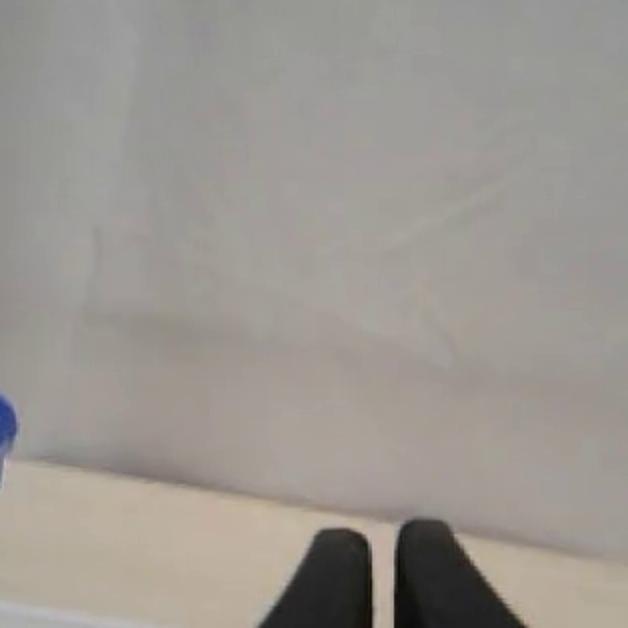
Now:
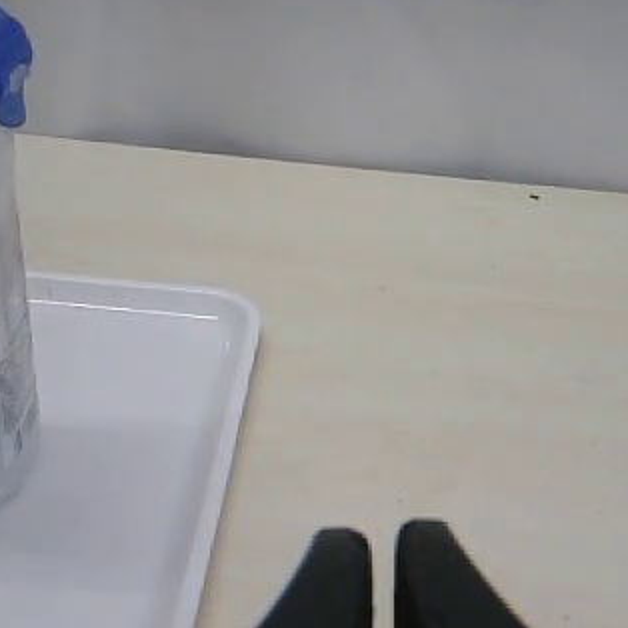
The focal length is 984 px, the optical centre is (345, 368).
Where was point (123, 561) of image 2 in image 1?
out of view
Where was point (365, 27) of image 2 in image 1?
[315, 383]
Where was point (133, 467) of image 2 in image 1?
out of view
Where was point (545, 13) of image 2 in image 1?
[475, 385]
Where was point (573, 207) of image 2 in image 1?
[498, 559]
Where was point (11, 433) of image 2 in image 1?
out of view
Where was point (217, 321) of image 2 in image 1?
out of view
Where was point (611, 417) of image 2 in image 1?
out of view
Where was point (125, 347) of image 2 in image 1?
out of view
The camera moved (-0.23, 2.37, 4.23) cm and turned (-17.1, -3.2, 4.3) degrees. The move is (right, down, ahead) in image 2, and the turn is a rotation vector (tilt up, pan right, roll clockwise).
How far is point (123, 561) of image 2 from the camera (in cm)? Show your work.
Match in image 1: out of view, so can't triangulate
Depth ≈ 37.6 cm
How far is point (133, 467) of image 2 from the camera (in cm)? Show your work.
Match in image 1: out of view, so can't triangulate
Depth ≈ 42.0 cm
